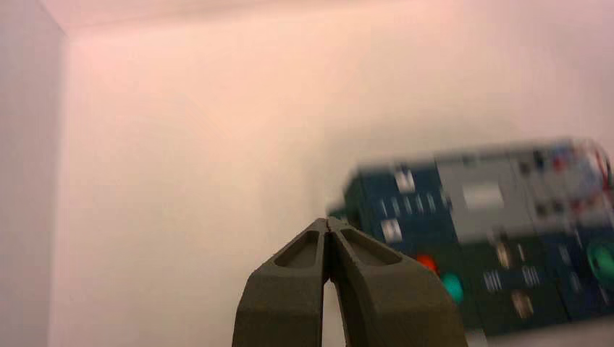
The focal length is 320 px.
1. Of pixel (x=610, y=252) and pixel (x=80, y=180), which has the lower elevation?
It's pixel (x=80, y=180).
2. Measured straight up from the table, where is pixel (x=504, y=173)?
Its height is 86mm.
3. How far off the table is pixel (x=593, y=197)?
It's 86mm up.
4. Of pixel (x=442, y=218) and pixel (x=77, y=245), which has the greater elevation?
It's pixel (x=442, y=218).
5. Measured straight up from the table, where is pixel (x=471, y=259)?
It's 87mm up.
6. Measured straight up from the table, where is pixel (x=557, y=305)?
It's 87mm up.
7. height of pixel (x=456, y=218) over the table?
It's 87mm up.
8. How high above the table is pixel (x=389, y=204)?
It's 87mm up.
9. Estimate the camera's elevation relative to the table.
The camera is at 447mm.
